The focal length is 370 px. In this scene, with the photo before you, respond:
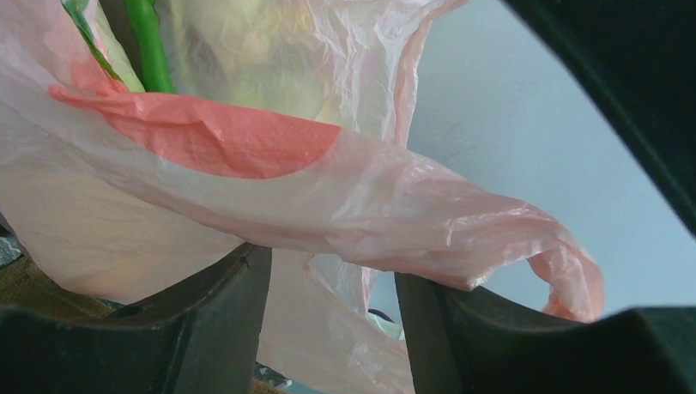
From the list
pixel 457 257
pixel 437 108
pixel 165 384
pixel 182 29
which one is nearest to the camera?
pixel 165 384

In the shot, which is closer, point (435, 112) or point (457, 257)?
point (457, 257)

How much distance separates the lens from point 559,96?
545 mm

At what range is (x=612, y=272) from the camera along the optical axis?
58.5cm

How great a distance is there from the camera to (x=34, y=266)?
268 mm

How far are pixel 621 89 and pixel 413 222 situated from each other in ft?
0.17

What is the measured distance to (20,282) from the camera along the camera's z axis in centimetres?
25.8

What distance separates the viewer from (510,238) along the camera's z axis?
0.323ft

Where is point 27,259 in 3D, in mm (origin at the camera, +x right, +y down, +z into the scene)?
(-241, 47, 267)

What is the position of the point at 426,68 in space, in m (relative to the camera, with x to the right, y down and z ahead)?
(0.129, -0.211, 0.613)

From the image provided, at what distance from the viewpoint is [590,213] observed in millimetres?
572

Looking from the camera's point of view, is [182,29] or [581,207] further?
[581,207]

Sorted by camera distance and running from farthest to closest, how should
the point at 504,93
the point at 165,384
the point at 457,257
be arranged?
the point at 504,93 → the point at 457,257 → the point at 165,384

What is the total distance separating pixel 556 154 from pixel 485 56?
184 mm

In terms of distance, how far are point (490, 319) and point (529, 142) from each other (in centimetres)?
58.1

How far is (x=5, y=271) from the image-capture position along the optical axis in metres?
0.26

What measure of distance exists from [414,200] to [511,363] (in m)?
0.06

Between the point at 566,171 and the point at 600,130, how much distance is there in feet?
0.23

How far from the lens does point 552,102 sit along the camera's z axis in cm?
55.1

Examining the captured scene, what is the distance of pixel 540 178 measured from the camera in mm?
589

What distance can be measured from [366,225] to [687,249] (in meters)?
0.65

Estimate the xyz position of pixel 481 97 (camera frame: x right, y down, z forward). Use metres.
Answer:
(0.210, -0.157, 0.589)

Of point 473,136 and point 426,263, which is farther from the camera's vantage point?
point 473,136
